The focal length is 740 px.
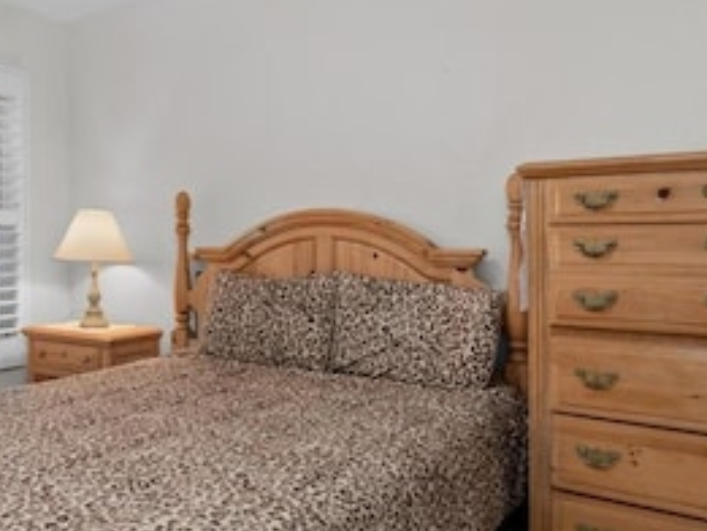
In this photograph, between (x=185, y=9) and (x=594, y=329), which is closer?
(x=594, y=329)

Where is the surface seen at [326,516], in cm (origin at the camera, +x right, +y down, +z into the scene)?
(-7, 49, 149)

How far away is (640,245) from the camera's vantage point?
238cm

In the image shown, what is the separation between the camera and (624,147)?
2.94 m

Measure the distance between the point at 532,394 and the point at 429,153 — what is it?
1.16 meters

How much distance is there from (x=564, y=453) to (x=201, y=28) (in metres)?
2.61

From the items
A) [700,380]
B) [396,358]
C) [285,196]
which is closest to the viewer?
[700,380]

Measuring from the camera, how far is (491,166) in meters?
3.14

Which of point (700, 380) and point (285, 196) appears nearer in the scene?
point (700, 380)

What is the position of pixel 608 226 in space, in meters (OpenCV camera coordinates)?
(0.71, -0.12, 2.42)

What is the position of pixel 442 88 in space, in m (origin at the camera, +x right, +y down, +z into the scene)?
(0.33, -0.74, 3.22)

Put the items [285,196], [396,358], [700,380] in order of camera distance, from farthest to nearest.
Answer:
[285,196] → [396,358] → [700,380]

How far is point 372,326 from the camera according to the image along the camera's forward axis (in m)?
2.88

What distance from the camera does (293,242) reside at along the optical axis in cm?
343

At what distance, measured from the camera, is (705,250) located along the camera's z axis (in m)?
2.31

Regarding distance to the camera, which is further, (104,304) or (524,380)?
(104,304)

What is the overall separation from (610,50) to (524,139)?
415 mm

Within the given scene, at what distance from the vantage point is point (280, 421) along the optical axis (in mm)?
2123

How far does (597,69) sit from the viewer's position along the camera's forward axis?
9.78ft

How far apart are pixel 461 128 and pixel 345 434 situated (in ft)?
5.27

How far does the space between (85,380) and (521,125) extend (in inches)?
76.4

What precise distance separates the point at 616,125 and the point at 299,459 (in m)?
1.85

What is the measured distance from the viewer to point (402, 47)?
10.8 feet
